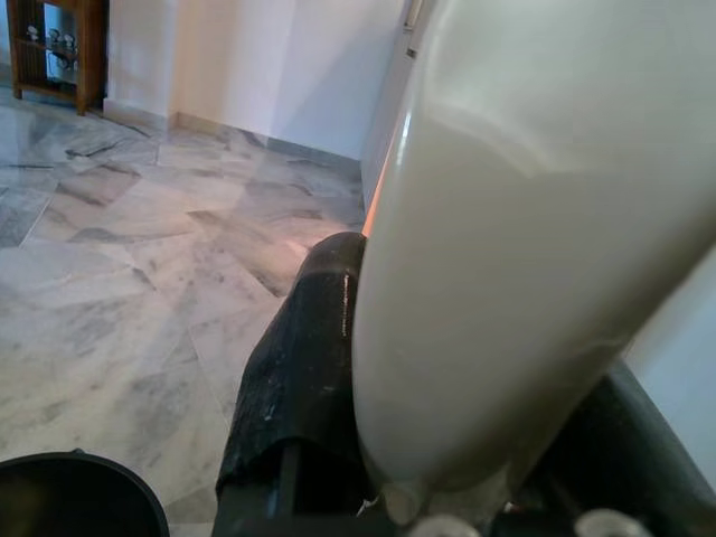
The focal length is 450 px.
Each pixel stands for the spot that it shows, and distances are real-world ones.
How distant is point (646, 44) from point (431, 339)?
5.0 cm

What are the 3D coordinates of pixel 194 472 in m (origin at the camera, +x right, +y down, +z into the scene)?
(-0.307, 0.389, 0.838)

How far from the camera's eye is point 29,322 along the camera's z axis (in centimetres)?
101.3

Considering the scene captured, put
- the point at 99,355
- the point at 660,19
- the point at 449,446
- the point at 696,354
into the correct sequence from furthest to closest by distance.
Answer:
the point at 99,355, the point at 696,354, the point at 449,446, the point at 660,19

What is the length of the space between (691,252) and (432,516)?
60mm

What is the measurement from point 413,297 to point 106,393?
1.027 m

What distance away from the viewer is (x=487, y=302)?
7.1cm

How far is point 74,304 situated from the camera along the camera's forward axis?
3.603ft

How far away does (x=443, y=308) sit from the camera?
74 millimetres

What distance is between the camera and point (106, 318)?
1090 mm

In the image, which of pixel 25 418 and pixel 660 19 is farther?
pixel 25 418

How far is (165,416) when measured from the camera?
35.97 inches

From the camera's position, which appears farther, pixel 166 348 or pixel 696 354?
pixel 166 348

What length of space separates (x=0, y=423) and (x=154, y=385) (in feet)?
0.849

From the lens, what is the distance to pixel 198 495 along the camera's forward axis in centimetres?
80.9

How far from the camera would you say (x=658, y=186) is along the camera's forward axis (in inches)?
2.26

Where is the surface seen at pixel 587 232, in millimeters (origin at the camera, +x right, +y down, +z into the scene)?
(31, -4, 62)

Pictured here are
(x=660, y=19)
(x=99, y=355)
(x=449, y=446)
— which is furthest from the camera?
(x=99, y=355)

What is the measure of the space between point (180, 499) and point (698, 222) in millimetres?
919

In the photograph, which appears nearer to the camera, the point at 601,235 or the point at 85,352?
the point at 601,235

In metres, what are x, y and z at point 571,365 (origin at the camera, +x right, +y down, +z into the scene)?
(0.034, 0.017, 0.073)

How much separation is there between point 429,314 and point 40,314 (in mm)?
1226

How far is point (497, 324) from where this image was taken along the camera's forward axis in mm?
71
